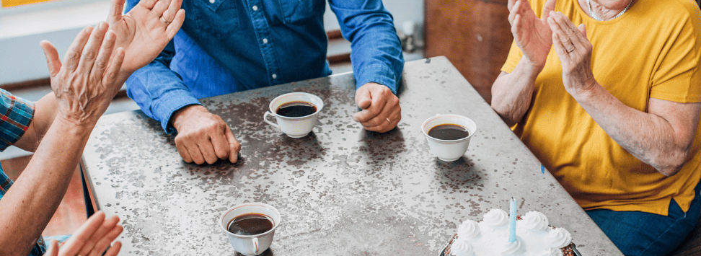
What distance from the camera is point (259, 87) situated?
2.38m

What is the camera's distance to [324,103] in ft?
6.85

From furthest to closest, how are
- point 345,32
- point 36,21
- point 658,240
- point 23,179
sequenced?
1. point 36,21
2. point 345,32
3. point 658,240
4. point 23,179

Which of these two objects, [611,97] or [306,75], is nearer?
[611,97]

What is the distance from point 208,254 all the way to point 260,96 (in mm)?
651

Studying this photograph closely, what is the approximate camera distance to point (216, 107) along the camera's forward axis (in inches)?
82.5

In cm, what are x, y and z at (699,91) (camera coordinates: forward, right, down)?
(182, 72, -8)

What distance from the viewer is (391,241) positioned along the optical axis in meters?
1.56

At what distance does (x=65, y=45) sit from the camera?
3676mm

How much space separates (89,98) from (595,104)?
3.04 ft

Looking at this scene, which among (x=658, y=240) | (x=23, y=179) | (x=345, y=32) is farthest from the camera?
(x=345, y=32)

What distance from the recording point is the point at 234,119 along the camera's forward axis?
80.0 inches

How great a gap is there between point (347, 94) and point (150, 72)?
1.42 feet

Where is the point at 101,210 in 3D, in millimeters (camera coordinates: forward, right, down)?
(1740, -450, 150)

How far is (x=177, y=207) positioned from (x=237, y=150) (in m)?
0.19

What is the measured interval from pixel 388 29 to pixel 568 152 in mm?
572

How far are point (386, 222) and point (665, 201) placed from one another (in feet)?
2.29

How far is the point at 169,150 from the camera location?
1.91 m

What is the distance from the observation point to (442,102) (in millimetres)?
2061

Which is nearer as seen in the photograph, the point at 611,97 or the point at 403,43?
the point at 611,97

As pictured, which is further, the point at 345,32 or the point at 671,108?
the point at 345,32

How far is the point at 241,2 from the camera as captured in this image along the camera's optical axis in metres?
2.31

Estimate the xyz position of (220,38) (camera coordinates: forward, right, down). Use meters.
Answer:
(2.34, -0.32, -0.22)
